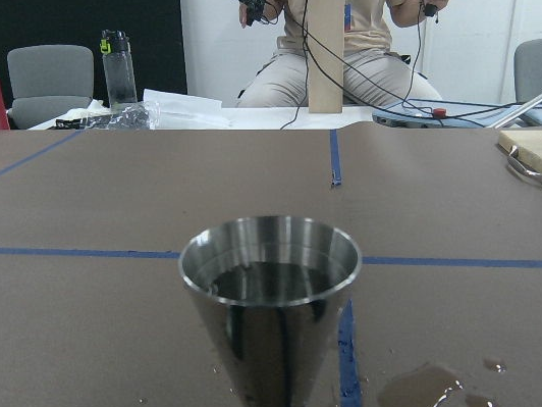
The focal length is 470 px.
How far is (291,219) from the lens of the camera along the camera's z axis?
14.6 cm

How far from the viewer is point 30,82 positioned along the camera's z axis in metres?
2.37

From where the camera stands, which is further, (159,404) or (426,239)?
(426,239)

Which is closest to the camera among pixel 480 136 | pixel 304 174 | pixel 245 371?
pixel 245 371

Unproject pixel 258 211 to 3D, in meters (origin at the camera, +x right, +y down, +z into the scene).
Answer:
(-0.012, 0.008, 0.445)

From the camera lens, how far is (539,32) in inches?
94.08

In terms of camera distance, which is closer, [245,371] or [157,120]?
[245,371]

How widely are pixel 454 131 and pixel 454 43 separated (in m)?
2.01

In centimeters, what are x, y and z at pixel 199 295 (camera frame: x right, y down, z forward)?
(-1.8, 2.2, 11.6)

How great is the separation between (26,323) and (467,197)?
0.39 meters

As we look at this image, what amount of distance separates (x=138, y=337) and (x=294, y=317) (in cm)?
19.4

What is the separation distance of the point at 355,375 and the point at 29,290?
0.756 ft

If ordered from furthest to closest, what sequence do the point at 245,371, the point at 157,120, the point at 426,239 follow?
the point at 157,120 → the point at 426,239 → the point at 245,371

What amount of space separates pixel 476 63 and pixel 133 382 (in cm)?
262.8

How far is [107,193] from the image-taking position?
500 mm

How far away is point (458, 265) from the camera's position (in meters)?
0.34

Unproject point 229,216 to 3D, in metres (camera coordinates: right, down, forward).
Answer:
(-0.038, 0.012, 0.434)

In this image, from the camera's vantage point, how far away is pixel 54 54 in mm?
2323

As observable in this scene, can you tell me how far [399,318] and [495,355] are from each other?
2.17 inches

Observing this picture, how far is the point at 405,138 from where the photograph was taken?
659 mm

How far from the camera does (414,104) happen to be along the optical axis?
4.052 ft

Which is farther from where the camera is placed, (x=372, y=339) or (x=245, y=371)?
(x=372, y=339)

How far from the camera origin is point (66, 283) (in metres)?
0.34
